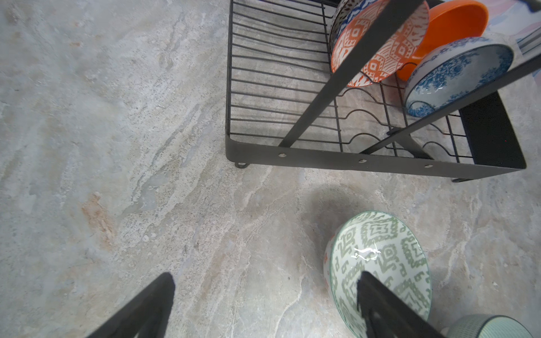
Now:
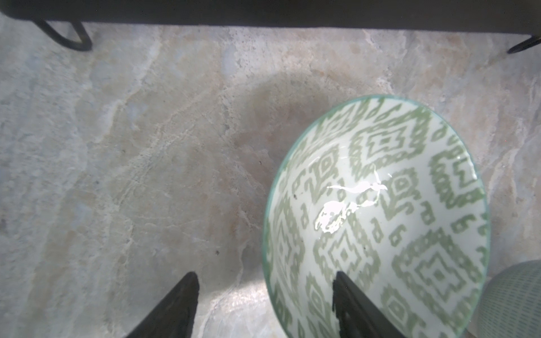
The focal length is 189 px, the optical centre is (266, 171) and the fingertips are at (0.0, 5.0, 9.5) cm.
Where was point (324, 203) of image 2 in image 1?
[347, 257]
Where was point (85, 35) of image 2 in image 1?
[246, 163]
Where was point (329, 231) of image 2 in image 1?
[350, 275]
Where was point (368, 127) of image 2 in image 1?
[370, 221]
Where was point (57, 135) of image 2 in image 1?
[225, 205]
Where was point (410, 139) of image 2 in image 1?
[390, 229]
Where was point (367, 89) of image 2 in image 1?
[370, 196]
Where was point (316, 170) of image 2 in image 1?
[344, 238]
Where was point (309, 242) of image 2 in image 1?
[339, 279]
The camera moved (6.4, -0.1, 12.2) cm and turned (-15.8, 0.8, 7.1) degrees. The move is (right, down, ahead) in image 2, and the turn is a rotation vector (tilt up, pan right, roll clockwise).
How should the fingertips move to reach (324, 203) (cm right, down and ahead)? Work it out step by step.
Same point in image 1: (347, 257)
Lens distortion: small
With the camera's turn undone = (347, 257) rotated by (15.8, -0.8, -7.1) degrees = (344, 190)
Parallax in x = 344 - 324 = 20 px
Pixels from centre = 344 - 266 = 78 px
Depth = (focal length * move right - pixels from centre * move ahead) / parallax = (189 * 6.4 - 78 * 12.2) / 20 = (1209.6 - 951.6) / 20 = 258 / 20 = 12.9 cm
Right of the camera: about 3.9 cm
Down from the camera: about 2.0 cm
Offset = (right, down, depth) - fingertips = (3.9, 2.0, 12.9) - (0.0, 5.0, 9.5) = (3.9, -3.0, 3.4) cm
Between the fingers? no
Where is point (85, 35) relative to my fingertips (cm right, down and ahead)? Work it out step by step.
Same point in image 1: (246, 163)
Lens distortion: small
With the camera's turn undone = (246, 163) rotated by (15.8, -0.8, -7.1) degrees = (238, 112)
Parallax in x = 238 - 85 = 153 px
Pixels from centre = 238 - 266 = -28 px
Depth = (focal length * move right - pixels from centre * move ahead) / parallax = (189 * 6.4 - (-28) * 12.2) / 153 = (1209.6 - (-341.6)) / 153 = 1551.2 / 153 = 10.1 cm
Right of the camera: about -9.7 cm
Down from the camera: about -6.9 cm
Offset = (right, down, depth) - fingertips = (-9.7, -6.9, 10.1) - (0.0, 5.0, 9.5) = (-9.7, -11.9, 0.6) cm
Between the fingers? no
